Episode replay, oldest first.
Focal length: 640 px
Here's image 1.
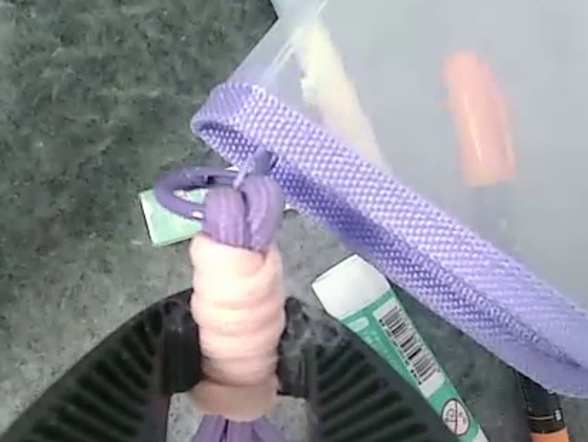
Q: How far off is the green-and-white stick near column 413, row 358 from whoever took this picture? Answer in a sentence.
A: The camera sees the green-and-white stick near column 413, row 358 at a depth of 177 millimetres.
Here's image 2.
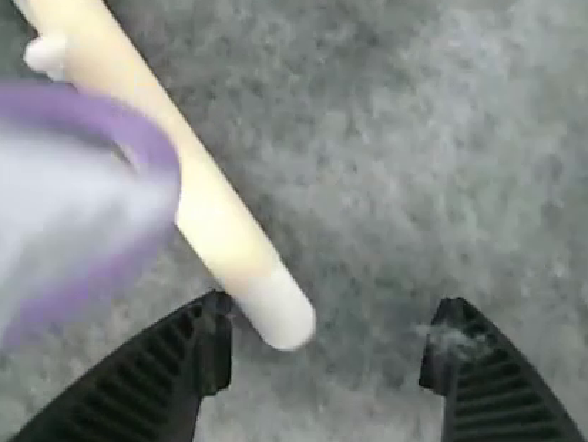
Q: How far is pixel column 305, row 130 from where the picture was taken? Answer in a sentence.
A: Measured from the camera, pixel column 305, row 130 is 121 millimetres away.
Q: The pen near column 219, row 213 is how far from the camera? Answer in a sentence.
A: The depth of the pen near column 219, row 213 is 117 millimetres.
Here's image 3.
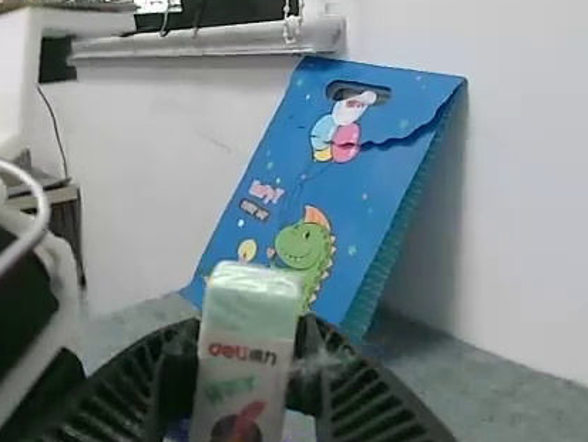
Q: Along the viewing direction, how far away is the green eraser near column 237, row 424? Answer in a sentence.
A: The green eraser near column 237, row 424 lies at roughly 118 millimetres from the camera.
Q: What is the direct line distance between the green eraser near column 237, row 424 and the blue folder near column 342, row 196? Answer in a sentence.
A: The Euclidean distance from the green eraser near column 237, row 424 to the blue folder near column 342, row 196 measures 412 millimetres.
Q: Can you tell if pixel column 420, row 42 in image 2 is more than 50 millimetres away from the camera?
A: Yes
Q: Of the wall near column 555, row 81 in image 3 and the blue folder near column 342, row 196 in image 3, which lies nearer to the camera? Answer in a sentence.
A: Comparing how far the wall near column 555, row 81 in image 3 and the blue folder near column 342, row 196 in image 3 are from the camera, the nearer is the wall.
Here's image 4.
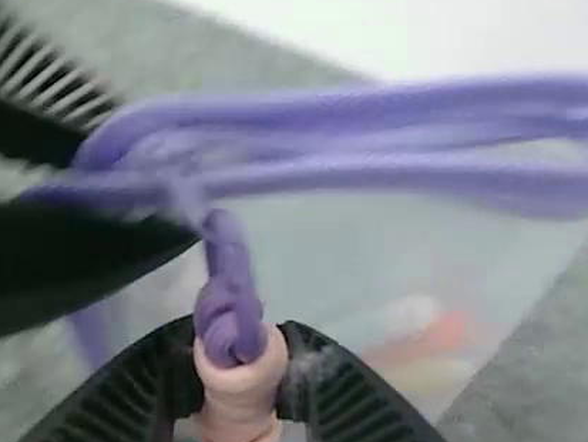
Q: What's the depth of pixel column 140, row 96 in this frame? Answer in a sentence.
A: Looking through the camera, pixel column 140, row 96 is about 458 millimetres away.
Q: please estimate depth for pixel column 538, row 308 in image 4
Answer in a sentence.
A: In camera coordinates, pixel column 538, row 308 in image 4 has a depth of 394 millimetres.
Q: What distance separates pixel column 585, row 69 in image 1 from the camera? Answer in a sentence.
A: Pixel column 585, row 69 in image 1 is at a depth of 206 millimetres.
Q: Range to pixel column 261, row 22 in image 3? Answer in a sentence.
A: The estimated depth of pixel column 261, row 22 in image 3 from the camera is 655 millimetres.
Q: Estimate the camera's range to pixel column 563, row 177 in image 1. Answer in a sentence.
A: The camera sees pixel column 563, row 177 in image 1 at a depth of 203 millimetres.
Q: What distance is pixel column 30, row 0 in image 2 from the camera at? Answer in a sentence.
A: Pixel column 30, row 0 in image 2 appears at a camera distance of 106 millimetres.
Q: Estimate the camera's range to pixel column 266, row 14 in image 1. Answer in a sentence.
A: From the look of it, pixel column 266, row 14 in image 1 is 204 millimetres from the camera.
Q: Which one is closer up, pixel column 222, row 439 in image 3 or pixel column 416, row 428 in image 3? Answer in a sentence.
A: Looking at pixel column 222, row 439 in image 3 and pixel column 416, row 428 in image 3, what sits nearer the lens is pixel column 416, row 428 in image 3.
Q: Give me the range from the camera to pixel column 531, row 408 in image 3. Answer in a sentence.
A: Measured from the camera, pixel column 531, row 408 in image 3 is 453 millimetres away.
